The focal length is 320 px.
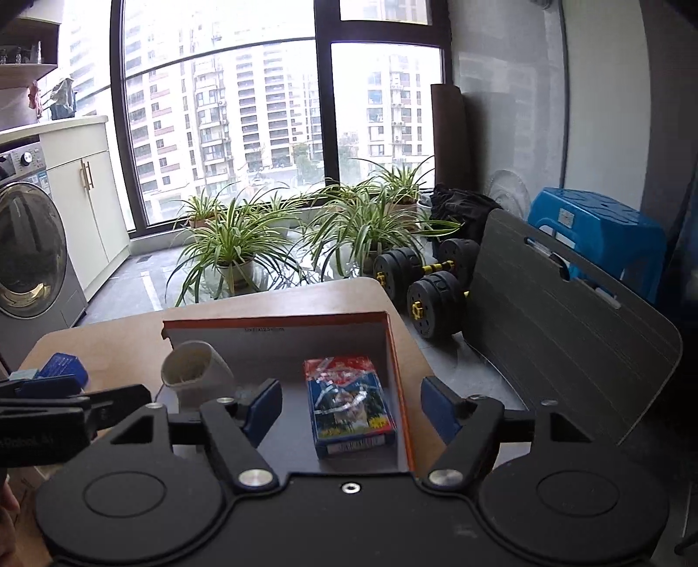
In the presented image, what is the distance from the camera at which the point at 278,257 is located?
1103 mm

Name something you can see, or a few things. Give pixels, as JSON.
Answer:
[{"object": "lamp", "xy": [196, 370]}]

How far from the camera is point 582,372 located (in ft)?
1.588

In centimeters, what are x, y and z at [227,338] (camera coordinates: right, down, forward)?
(-11.8, 3.0, 29.6)

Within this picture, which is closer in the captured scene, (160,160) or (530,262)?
(530,262)

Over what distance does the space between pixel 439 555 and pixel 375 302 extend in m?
0.356

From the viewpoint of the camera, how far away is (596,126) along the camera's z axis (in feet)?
2.223

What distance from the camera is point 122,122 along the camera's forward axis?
128.4cm

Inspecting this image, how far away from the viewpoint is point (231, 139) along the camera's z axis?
4.995 ft

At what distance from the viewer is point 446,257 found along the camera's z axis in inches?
43.21

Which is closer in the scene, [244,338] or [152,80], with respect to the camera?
[244,338]

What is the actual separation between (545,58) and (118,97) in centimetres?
209.2

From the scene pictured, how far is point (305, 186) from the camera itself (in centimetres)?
174.3

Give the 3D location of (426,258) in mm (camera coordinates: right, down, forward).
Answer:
(304, -192, 1285)

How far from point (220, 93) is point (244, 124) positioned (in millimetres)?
230

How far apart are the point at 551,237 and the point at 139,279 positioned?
5.446 ft

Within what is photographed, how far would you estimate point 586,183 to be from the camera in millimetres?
802

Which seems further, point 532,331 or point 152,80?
point 152,80
